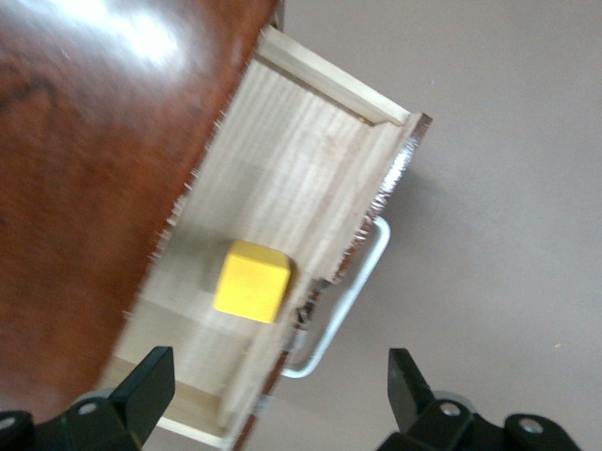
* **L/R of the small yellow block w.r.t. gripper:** left
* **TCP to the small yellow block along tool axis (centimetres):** 12
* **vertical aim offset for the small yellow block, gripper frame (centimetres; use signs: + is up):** +2
